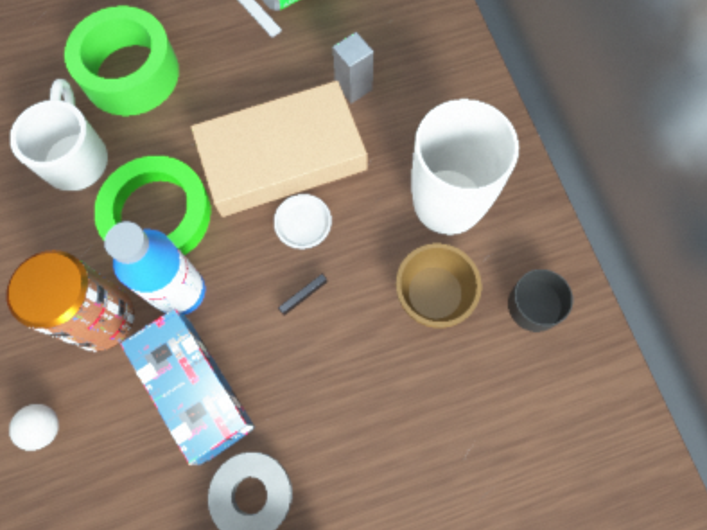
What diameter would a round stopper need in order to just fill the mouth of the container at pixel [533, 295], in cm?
5.2
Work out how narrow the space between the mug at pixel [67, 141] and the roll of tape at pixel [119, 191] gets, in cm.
2.2
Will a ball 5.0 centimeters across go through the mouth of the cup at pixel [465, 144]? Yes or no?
Yes.
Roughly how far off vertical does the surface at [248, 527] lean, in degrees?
90
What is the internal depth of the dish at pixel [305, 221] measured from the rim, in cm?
0.8
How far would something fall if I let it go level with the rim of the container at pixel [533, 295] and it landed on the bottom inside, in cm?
3.3
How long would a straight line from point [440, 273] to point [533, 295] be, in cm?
9.5
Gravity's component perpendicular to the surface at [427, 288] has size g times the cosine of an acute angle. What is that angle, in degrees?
0
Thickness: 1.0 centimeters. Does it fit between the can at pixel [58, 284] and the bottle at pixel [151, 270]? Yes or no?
Yes.
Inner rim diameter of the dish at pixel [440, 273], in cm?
7.2
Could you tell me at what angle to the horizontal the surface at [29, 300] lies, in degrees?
0
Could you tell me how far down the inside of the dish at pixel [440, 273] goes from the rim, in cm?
3.3
